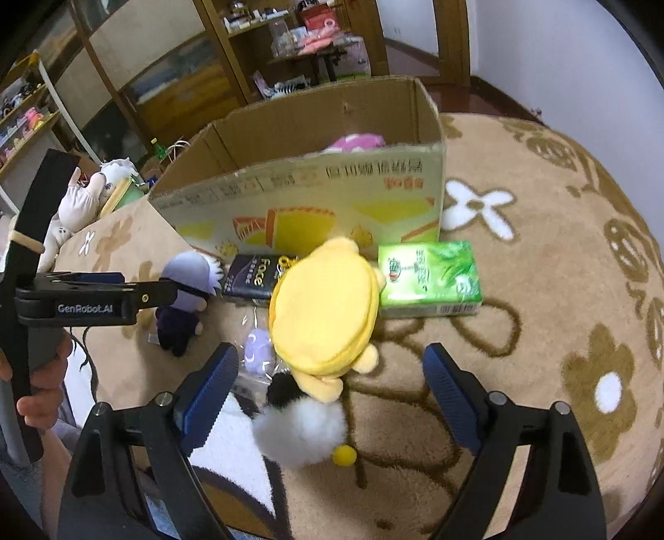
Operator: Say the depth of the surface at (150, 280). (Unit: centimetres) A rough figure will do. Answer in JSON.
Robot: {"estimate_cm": 29}
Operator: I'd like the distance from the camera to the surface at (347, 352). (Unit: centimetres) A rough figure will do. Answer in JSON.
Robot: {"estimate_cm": 14}
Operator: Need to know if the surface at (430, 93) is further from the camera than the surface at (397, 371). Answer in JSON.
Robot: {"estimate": true}
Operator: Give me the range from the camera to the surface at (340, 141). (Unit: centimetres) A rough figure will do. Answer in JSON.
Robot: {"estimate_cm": 26}
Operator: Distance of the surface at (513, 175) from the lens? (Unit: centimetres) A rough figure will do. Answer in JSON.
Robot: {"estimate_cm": 23}
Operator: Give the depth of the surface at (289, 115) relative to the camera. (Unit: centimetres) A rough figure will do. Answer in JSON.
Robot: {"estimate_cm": 24}
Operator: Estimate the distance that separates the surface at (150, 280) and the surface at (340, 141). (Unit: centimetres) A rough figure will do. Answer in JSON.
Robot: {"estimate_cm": 30}
